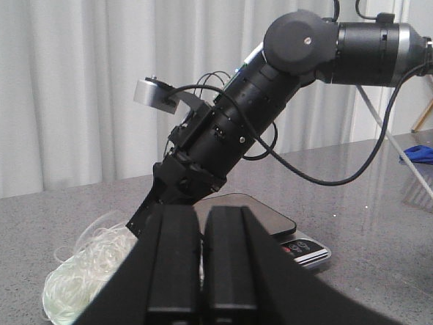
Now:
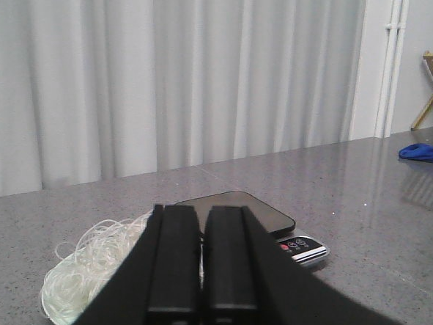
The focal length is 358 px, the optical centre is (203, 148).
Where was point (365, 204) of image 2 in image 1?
[366, 206]
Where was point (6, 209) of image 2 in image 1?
[7, 211]
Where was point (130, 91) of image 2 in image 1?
[131, 93]
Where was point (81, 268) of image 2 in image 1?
[82, 271]
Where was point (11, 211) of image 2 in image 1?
[12, 213]
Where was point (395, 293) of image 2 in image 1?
[396, 296]
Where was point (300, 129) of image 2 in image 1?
[300, 131]
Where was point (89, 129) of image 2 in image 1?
[90, 131]
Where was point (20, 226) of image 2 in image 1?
[20, 228]
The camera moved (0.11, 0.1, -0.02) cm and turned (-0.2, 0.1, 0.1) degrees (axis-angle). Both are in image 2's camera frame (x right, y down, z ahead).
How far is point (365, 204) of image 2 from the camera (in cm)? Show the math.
In image 1: (366, 206)
Lens distortion: small
With the camera's turn undone = (366, 206) rotated by (0.2, -0.1, -0.1) degrees = (365, 204)
Disparity in x = 365 − 365 = 0 px, too small to triangulate
Depth ≈ 65.5 cm
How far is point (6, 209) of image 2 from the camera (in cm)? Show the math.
In image 1: (7, 211)
Lens distortion: small
With the camera's turn undone = (7, 211) rotated by (0.2, -0.1, -0.1) degrees = (6, 210)
Disparity in y = 210 − 209 = 1 px, too small to triangulate
Depth ≈ 61.4 cm
